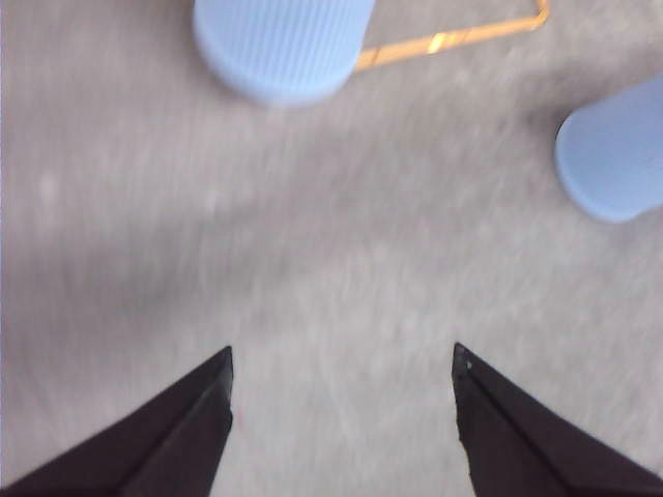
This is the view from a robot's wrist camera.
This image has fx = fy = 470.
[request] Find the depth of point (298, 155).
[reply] about 27 cm
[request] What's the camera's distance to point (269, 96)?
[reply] about 24 cm
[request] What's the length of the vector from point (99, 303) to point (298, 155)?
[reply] about 13 cm
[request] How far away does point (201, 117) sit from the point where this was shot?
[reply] about 26 cm
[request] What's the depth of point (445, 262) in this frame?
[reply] about 29 cm
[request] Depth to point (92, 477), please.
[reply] about 7 cm
